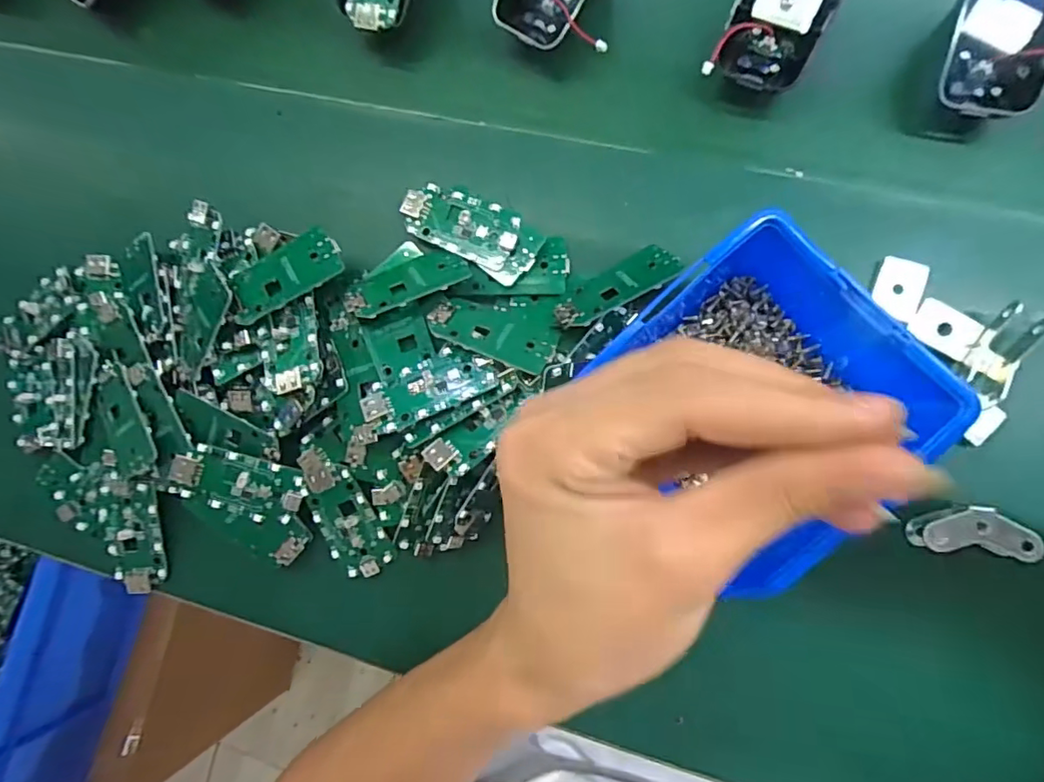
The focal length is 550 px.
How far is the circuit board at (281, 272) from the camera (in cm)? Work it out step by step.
Opposite edges: (234, 312), (340, 248)
Physical span ~ 6.2 cm
Span in the image = sqrt((340 - 234)**2 + (312 - 248)**2) = 124 px
Distance from the camera = focal length * physical span / span in the image = 550 * 6.2 / 124 = 27.5 cm
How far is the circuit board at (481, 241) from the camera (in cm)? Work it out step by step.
Opposite edges: (406, 193), (534, 263)
Physical span ~ 7.6 cm
Span in the image = sqrt((534 - 406)**2 + (263 - 193)**2) = 146 px
Distance from the camera = focal length * physical span / span in the image = 550 * 7.6 / 146 = 28.6 cm
